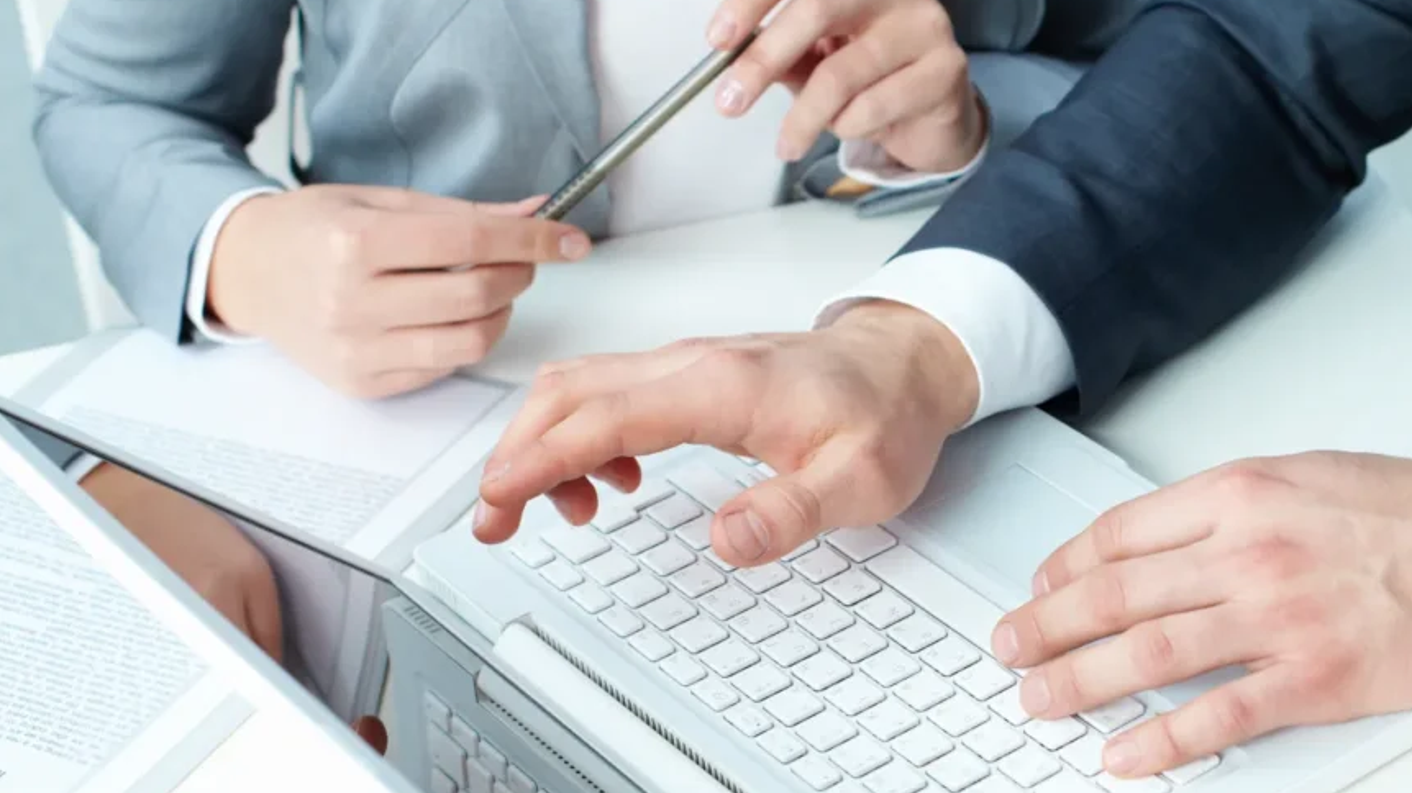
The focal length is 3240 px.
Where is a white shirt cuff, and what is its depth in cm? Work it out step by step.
Position in the image: (979, 323)
Opposite edges: (886, 266), (1071, 382)
Apparent span = √((1071 − 886)² + (382 − 266)²) = 218 px
Real span ≈ 8.2 cm
Distance = focal length × real span ÷ apparent span = 3240 × 8.2 ÷ 218 = 121.9 cm
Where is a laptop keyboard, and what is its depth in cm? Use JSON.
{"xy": [847, 677], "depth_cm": 105.9}
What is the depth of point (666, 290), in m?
1.311
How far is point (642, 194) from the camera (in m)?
1.428
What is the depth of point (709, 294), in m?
1.306
